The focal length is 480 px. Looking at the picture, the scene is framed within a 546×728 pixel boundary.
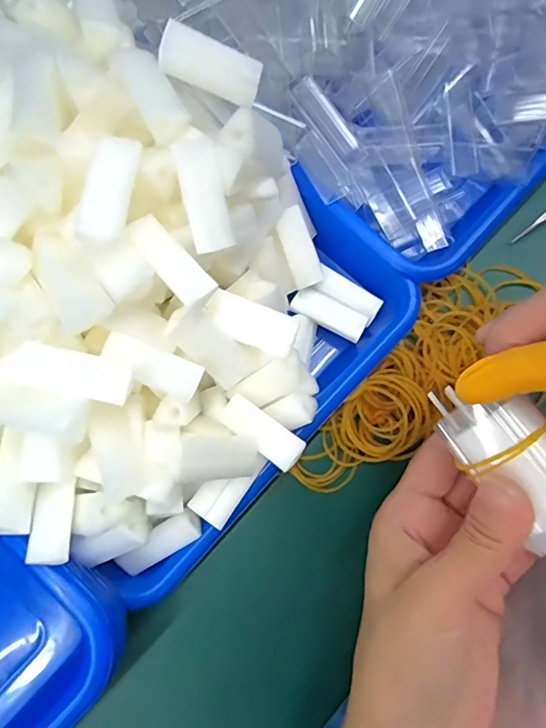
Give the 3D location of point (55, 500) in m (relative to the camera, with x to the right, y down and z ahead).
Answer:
(-0.098, 0.061, 0.216)

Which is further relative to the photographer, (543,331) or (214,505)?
(214,505)

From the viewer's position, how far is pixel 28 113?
192 mm

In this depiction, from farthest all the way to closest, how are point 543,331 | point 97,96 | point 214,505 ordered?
1. point 214,505
2. point 97,96
3. point 543,331

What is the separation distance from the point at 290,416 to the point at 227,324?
58mm

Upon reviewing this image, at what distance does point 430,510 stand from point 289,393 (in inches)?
3.43

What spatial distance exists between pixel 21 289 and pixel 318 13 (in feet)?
0.68

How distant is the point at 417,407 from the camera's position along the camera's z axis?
281mm

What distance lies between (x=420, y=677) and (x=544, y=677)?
76 mm

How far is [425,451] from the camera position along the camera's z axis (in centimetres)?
22.6

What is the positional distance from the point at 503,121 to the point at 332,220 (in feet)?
0.42

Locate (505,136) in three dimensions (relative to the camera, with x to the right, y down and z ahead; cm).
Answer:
(14.7, -14.4, 30.6)

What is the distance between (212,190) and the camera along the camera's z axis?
0.671 ft

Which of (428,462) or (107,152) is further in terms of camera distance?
(428,462)

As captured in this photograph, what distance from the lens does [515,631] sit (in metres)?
0.24

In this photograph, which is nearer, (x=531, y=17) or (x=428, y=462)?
(x=428, y=462)

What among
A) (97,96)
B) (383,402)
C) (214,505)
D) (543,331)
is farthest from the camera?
(383,402)

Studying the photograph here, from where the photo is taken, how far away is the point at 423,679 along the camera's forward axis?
6.90 inches

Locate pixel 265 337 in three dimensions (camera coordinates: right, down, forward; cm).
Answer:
(-0.3, -1.3, 23.9)

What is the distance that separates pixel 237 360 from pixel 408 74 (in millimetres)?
225

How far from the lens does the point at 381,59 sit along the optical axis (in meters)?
0.31

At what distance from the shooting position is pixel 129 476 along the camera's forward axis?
207 mm

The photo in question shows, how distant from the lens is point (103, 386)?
200 mm
